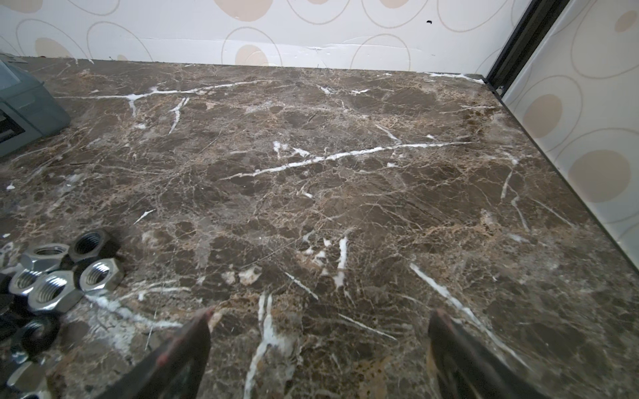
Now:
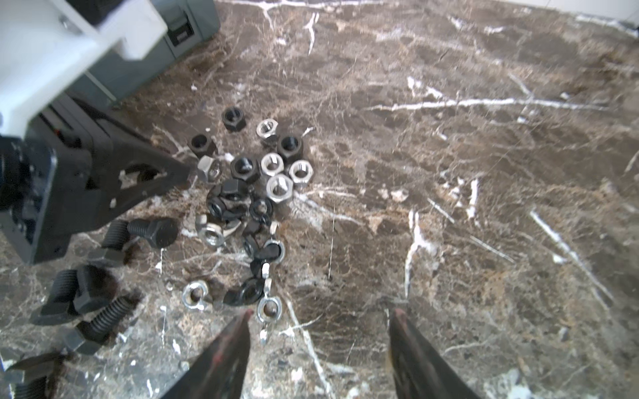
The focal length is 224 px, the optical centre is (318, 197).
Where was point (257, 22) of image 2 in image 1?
[118, 112]
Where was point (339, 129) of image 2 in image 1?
[186, 206]
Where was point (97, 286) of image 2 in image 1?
out of view
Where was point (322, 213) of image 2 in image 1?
[135, 325]
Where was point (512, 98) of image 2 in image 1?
[380, 146]
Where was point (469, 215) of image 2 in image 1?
[337, 285]
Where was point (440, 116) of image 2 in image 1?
[306, 174]
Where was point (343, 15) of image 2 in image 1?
[215, 96]
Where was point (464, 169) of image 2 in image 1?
[331, 227]
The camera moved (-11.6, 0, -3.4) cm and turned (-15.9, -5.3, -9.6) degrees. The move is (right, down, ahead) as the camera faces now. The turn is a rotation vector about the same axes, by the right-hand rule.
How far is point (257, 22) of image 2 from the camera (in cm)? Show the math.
Match in image 1: (118, 112)
Lens distortion: small, but non-square pixels can throw off triangulation
Depth by eye ~ 28.6 cm
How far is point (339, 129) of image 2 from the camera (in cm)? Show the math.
Match in image 1: (186, 206)
Lens distortion: small
Without the rotation = (186, 206) rotated by (15.9, 5.3, 9.6) degrees = (213, 124)
Shift in x = 213 - 339 = -126 px
Pixels from centre = 213 - 318 = -105 px
Depth = (focal length * move right - pixels from centre * move ahead) / shift = (224 * (-11.6) - (-105) * (-3.4)) / (-126) = (-2598.4 - 357) / (-126) = -2955.4 / (-126) = 23.5 cm
